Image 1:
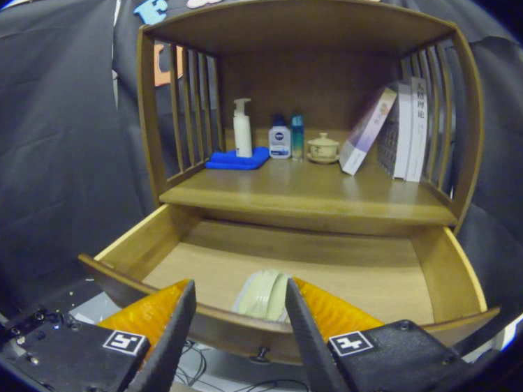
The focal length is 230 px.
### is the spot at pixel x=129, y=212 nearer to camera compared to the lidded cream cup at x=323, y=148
No.

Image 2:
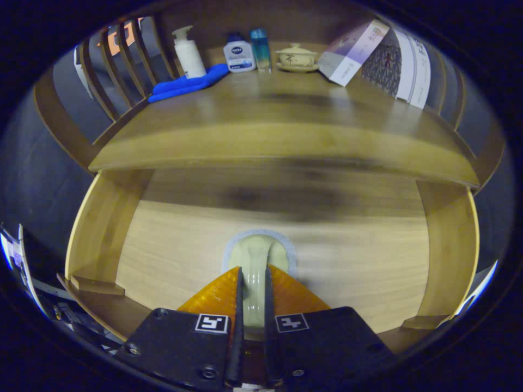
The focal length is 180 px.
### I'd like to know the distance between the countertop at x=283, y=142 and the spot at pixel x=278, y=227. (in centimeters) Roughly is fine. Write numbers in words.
Twelve centimetres.

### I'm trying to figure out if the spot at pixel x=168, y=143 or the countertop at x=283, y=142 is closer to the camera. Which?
The countertop at x=283, y=142.

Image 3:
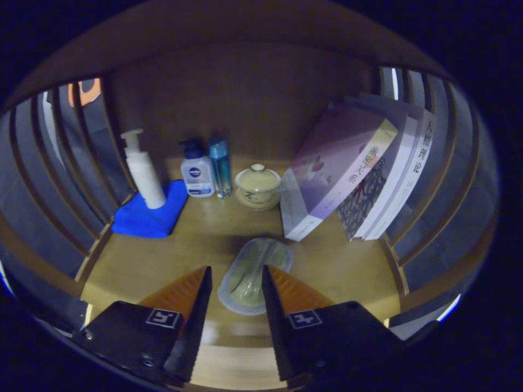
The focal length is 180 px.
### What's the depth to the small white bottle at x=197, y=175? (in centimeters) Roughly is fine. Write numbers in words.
Thirty-one centimetres.

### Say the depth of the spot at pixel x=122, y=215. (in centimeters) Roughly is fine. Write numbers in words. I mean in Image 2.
Twenty-two centimetres.

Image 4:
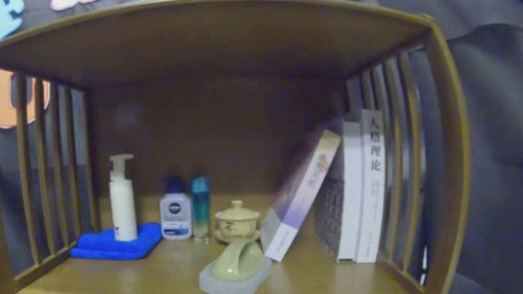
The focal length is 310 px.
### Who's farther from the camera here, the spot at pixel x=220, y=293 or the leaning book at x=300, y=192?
The leaning book at x=300, y=192.

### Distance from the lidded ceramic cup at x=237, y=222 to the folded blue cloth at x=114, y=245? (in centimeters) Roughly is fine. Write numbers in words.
Twenty-two centimetres.

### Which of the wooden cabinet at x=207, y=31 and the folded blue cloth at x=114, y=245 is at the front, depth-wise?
The wooden cabinet.

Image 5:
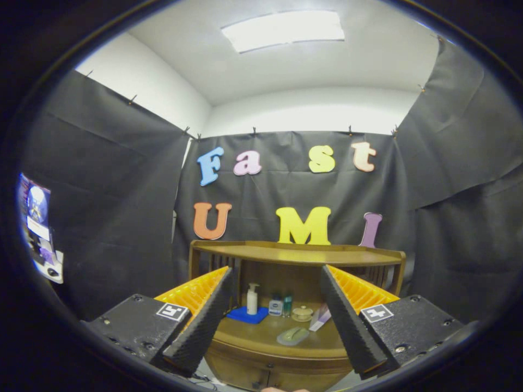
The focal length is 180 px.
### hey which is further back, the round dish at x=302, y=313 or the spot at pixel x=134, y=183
The spot at pixel x=134, y=183.

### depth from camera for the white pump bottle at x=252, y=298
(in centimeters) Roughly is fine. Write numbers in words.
Sixty-two centimetres.

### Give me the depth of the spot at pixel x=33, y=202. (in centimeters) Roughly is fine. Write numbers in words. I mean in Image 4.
Thirty-seven centimetres.

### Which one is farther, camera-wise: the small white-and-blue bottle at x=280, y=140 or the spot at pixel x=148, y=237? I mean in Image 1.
The small white-and-blue bottle at x=280, y=140.

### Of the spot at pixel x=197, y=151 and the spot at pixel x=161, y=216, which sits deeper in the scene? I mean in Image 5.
The spot at pixel x=197, y=151.

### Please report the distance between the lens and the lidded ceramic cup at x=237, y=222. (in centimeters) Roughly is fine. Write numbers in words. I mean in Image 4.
Fifty-four centimetres.

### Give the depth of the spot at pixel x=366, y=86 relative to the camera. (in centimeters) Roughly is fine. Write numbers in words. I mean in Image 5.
One hundred eighty-one centimetres.

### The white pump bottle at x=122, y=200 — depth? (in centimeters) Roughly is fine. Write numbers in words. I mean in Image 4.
Fifty-three centimetres.

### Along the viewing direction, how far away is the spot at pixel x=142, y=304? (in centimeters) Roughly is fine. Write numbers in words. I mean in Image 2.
Sixteen centimetres.

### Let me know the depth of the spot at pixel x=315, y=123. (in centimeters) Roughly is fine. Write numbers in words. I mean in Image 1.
Sixty centimetres.

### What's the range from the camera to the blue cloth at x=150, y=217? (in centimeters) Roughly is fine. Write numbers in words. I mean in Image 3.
Twenty-seven centimetres.

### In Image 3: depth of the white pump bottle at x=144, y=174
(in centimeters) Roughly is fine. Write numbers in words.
Twenty-seven centimetres.

